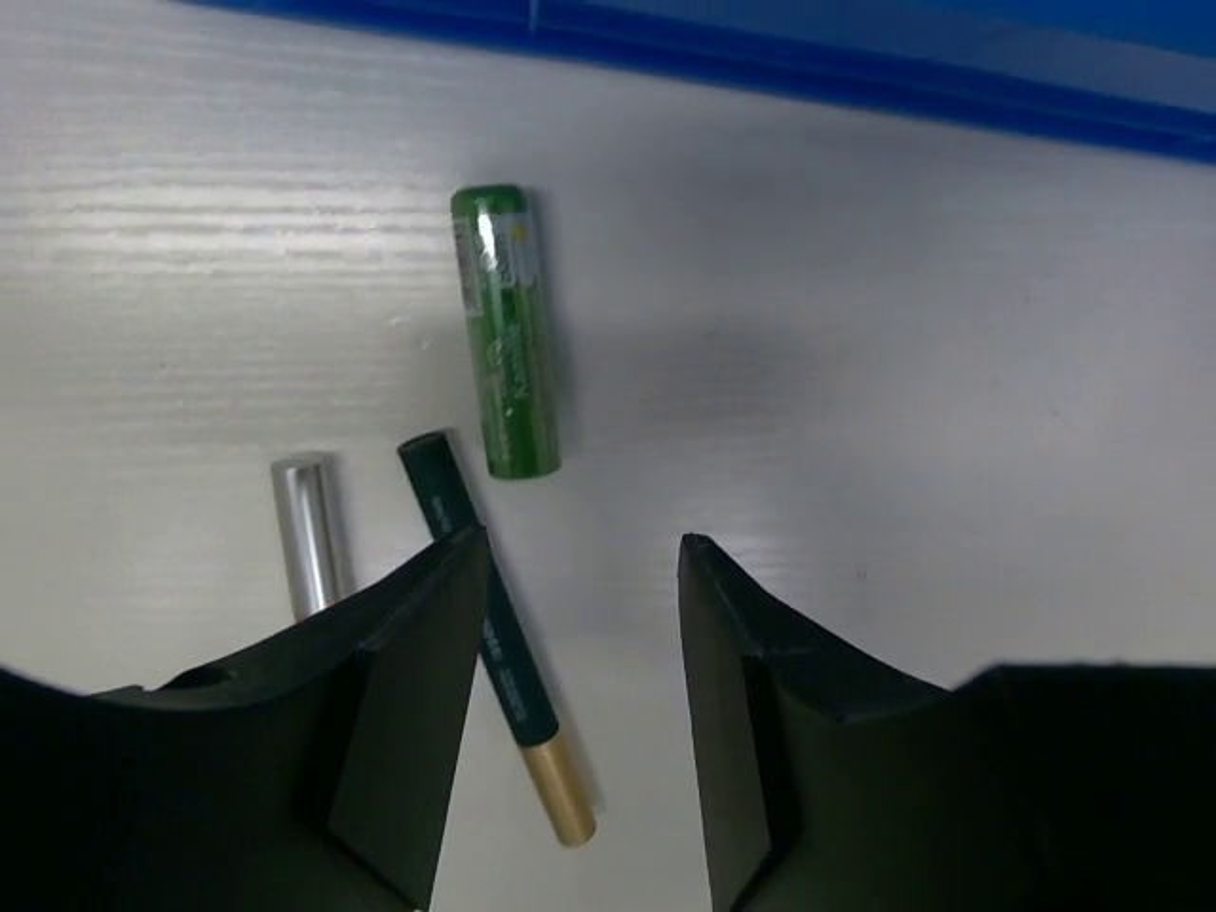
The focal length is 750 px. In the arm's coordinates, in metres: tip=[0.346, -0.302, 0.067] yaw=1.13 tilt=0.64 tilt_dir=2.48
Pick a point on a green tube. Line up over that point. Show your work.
Green tube: pixel (506, 327)
Spot straight below the gripper: (556, 477)
Gap right in the picture ≈ -0.012 m
Gap up in the picture ≈ 0.041 m
Picture right, in the arm's axes = (cos(yaw), sin(yaw)) = (cos(1.13), sin(1.13)) = (0.427, 0.904)
Picture up, in the arm's axes = (-sin(yaw), cos(yaw)) = (-0.904, 0.427)
Move = gap right × picture right + gap up × picture up = -0.012 × (0.427, 0.904) + 0.041 × (-0.904, 0.427) = (-0.042, 0.007) m
Target = tip + move = (0.346, -0.302) + (-0.042, 0.007) = (0.304, -0.295) m
Distance to move = √((-0.042)² + 0.007²) = 0.043 m
Lined up before moving (within 0.02 m)? 0.043 ≥ 0.02, so no
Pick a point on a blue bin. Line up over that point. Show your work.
Blue bin: pixel (798, 67)
Spot straight below the gripper: (556, 477)
Gap right in the picture ≈ 0.054 m
Gap up in the picture ≈ 0.097 m
Picture right, in the arm's axes = (cos(yaw), sin(yaw)) = (cos(1.13), sin(1.13)) = (0.427, 0.904)
Picture up, in the arm's axes = (-sin(yaw), cos(yaw)) = (-0.904, 0.427)
Move = gap right × picture right + gap up × picture up = 0.054 × (0.427, 0.904) + 0.097 × (-0.904, 0.427) = (-0.065, 0.090) m
Target = tip + move = (0.346, -0.302) + (-0.065, 0.090) = (0.281, -0.212) m
Distance to move = √((-0.065)² + 0.090²) = 0.111 m
Lined up before moving (within 0.02 m)? 0.111 ≥ 0.02, so no
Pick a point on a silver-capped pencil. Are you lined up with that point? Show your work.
Silver-capped pencil: pixel (308, 532)
Spot straight below the gripper: (556, 477)
Gap right in the picture ≈ -0.063 m
Gap up in the picture ≈ -0.010 m
Picture right, in the arm's axes = (cos(yaw), sin(yaw)) = (cos(1.13), sin(1.13)) = (0.427, 0.904)
Picture up, in the arm's axes = (-sin(yaw), cos(yaw)) = (-0.904, 0.427)
Move = gap right × picture right + gap up × picture up = -0.063 × (0.427, 0.904) + (-0.010) × (-0.904, 0.427) = (-0.018, -0.061) m
Target = tip + move = (0.346, -0.302) + (-0.018, -0.061) = (0.328, -0.363) m
Distance to move = √((-0.018)² + (-0.061)²) = 0.064 m
Lined up (within 0.02 m)? 0.064 ≥ 0.02, so no
